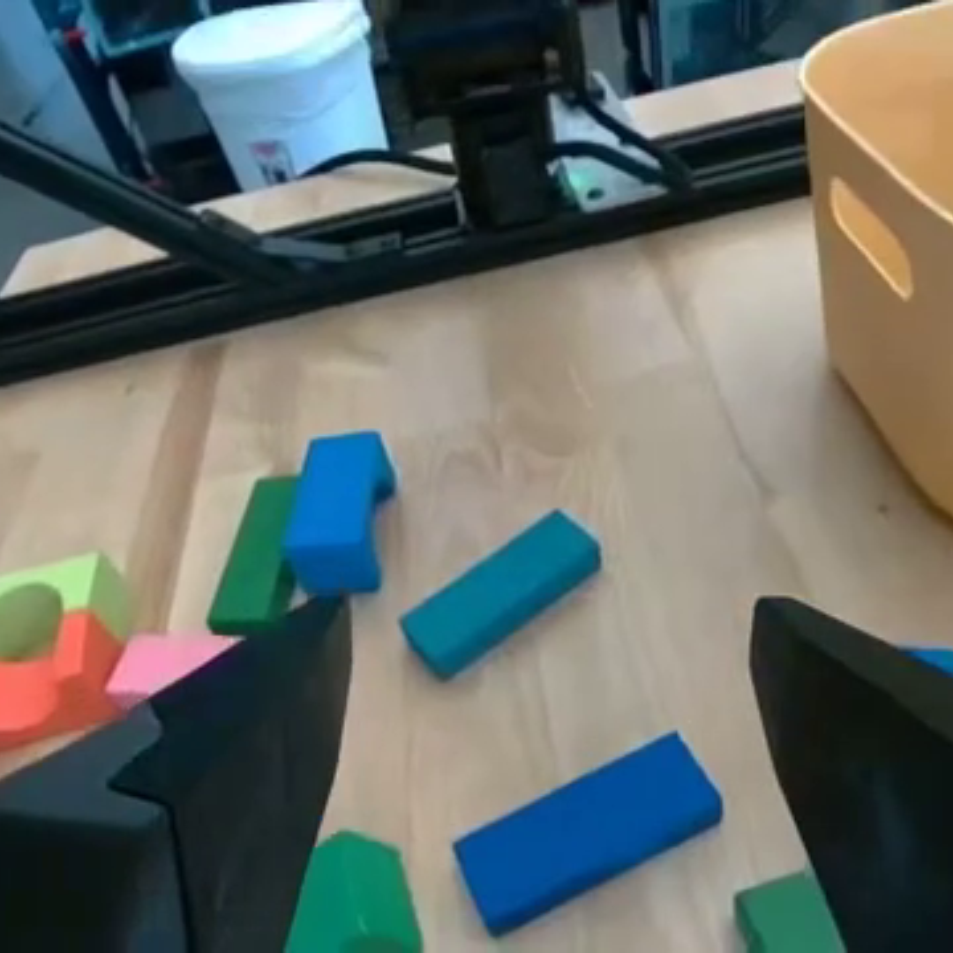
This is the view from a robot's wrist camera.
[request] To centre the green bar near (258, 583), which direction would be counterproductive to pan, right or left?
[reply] right
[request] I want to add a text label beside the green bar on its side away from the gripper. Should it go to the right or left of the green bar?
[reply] left
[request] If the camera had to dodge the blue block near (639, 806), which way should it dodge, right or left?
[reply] left
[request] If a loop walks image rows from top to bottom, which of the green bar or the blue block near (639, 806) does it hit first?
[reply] the green bar
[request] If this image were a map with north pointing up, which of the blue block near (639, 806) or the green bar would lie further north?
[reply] the green bar
